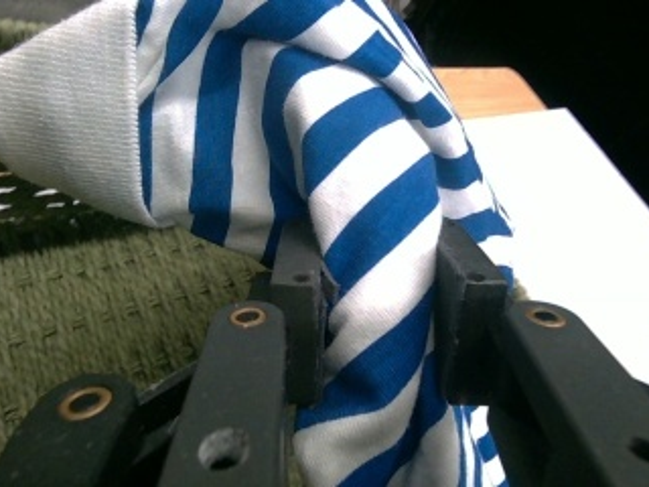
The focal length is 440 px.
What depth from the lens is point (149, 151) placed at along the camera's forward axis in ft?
0.30

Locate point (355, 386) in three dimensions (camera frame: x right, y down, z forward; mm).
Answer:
(6, 28, 85)

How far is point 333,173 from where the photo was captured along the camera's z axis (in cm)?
8.4

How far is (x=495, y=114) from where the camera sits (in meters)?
0.58

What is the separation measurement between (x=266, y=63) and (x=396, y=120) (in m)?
0.03

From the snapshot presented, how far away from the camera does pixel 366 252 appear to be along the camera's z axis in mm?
85

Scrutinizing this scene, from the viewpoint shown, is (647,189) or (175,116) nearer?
(175,116)

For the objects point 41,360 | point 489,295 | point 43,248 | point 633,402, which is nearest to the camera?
point 633,402

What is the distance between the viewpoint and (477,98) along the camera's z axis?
1.906ft

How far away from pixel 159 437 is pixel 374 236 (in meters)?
0.05

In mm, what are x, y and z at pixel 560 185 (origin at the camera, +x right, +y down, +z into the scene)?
(278, -68, 517)

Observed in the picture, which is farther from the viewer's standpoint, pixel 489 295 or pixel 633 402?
pixel 489 295

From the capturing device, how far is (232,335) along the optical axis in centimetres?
6.5

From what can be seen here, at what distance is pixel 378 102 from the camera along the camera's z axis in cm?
8.7

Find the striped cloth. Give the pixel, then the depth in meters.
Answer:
(347, 173), 0.084 meters

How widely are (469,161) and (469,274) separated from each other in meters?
0.03

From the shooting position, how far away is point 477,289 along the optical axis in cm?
7.5
